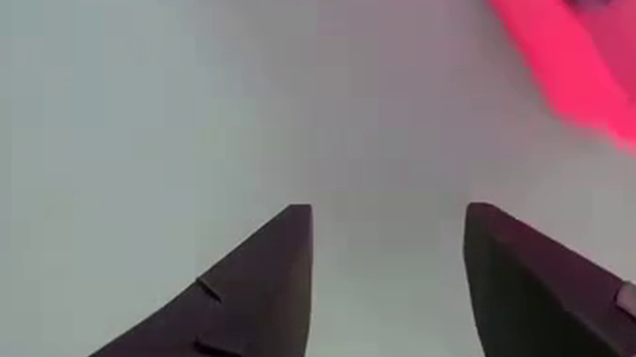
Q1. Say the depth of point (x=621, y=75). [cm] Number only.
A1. 21.4

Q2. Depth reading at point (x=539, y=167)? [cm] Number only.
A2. 21.8

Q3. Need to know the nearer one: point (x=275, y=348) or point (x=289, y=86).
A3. point (x=275, y=348)

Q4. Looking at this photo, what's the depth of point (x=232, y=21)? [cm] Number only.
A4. 22.5

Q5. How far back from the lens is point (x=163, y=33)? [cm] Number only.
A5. 22.6

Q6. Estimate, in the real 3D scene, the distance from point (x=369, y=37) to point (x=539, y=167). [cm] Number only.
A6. 7.6

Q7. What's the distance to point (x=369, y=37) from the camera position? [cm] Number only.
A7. 22.2

